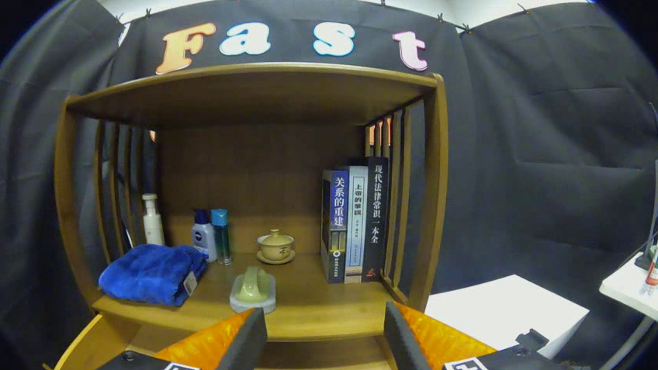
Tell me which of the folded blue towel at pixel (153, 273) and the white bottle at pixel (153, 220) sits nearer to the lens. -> The folded blue towel
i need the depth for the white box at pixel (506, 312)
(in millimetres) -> Approximately 474 mm
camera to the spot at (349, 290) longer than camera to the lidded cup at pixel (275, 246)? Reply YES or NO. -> NO
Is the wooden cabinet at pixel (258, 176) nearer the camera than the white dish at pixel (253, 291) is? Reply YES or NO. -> NO
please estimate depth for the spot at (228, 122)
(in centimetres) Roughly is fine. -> Approximately 58 cm
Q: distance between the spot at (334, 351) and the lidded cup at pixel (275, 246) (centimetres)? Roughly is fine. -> Approximately 29 cm
